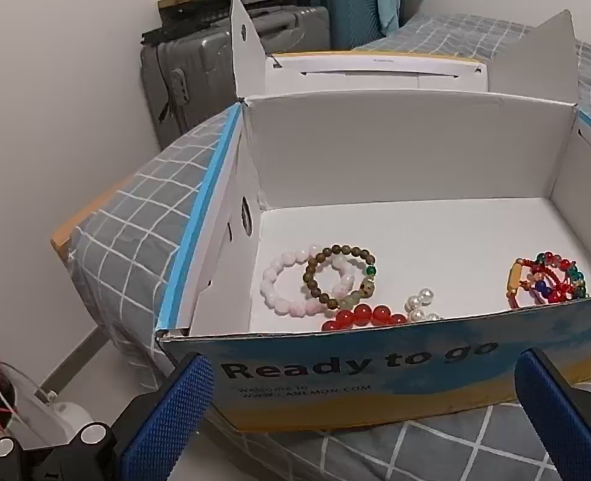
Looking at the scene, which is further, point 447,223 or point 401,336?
point 447,223

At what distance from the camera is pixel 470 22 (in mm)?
992

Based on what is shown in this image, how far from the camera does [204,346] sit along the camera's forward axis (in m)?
0.14

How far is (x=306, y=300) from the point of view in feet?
0.95

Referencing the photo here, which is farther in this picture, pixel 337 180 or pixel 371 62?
pixel 371 62

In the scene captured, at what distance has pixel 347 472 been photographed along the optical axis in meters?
0.23

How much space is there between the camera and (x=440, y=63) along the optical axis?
1.641 ft

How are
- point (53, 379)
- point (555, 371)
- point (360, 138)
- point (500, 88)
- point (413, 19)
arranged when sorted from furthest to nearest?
point (413, 19) > point (53, 379) > point (500, 88) > point (360, 138) > point (555, 371)

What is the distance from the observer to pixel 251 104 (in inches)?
12.19

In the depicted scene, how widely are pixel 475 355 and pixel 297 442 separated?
15.3 centimetres

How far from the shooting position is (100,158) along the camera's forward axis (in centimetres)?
82.1

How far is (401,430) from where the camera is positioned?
0.21 m

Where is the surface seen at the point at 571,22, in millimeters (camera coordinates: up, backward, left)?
(245, -273, -282)

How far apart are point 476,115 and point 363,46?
2.387 ft

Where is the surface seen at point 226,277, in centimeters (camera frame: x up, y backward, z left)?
(-2.3, -24.0, 4.5)

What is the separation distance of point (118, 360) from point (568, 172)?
108.9 centimetres

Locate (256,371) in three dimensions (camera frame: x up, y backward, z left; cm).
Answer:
(-5.6, -15.7, 1.8)

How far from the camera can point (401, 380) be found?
16.8 cm

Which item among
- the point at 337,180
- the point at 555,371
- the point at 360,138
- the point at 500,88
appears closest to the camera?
the point at 555,371

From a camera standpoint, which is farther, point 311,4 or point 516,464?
point 311,4

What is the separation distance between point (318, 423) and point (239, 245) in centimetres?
14.0

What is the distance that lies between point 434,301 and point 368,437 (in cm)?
11.8

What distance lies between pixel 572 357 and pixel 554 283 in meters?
0.12
